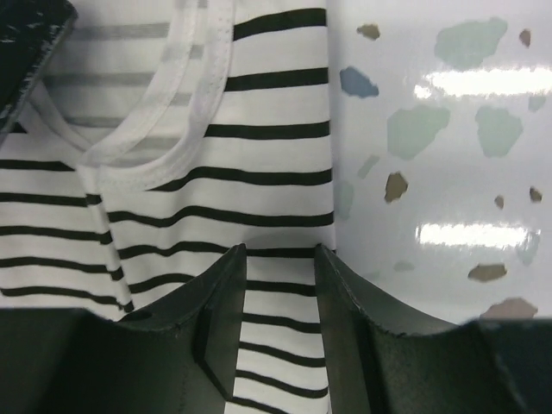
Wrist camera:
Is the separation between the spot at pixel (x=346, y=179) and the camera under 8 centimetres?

no

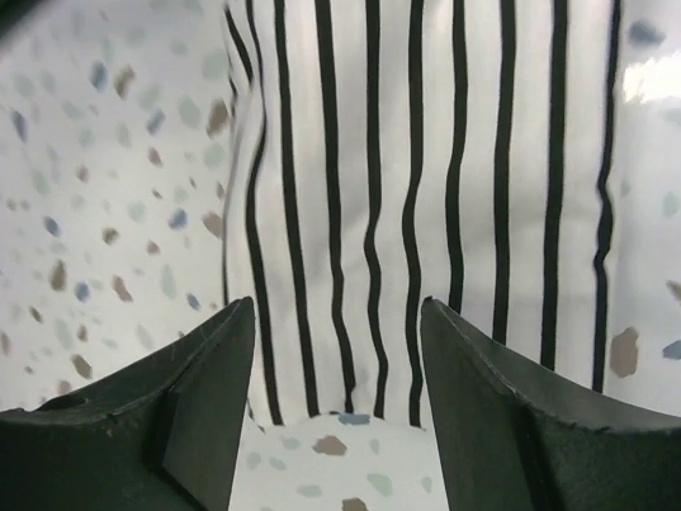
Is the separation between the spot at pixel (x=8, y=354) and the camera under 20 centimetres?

no

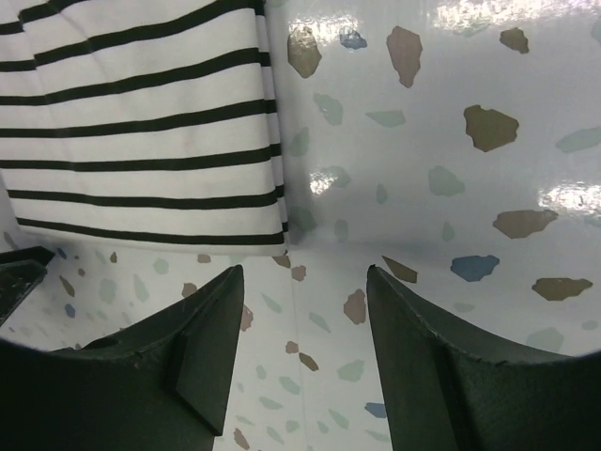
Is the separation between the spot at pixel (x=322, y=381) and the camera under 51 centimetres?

yes

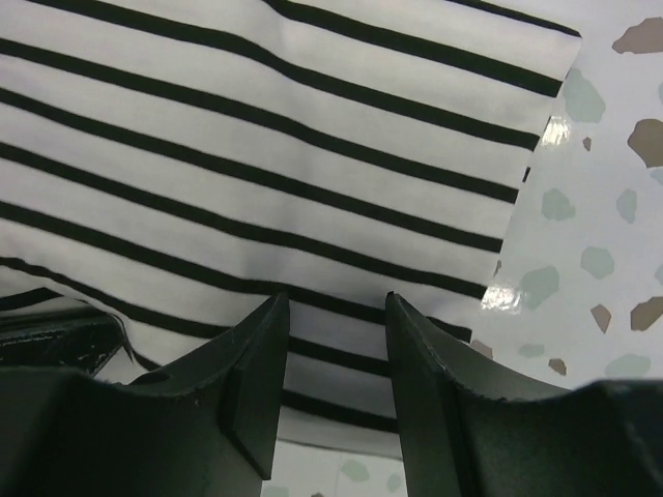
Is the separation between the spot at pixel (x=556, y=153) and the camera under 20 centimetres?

yes

